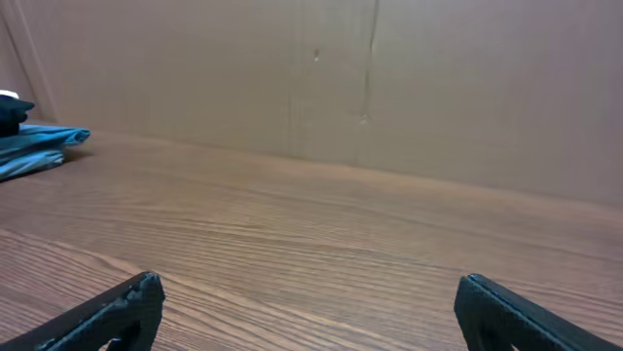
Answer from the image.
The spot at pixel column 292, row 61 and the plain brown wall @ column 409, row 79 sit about 219 millimetres from each other.
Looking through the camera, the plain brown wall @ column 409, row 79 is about 555 millimetres away.
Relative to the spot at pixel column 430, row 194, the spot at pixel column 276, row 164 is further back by 100 millimetres.
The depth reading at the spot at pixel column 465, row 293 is 90 millimetres.
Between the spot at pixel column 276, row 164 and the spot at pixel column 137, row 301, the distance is 567 millimetres.
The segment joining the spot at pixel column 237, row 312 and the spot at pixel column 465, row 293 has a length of 271 millimetres.
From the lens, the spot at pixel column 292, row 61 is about 604 millimetres away.
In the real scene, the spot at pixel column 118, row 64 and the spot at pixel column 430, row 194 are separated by 731 millimetres, point to point.
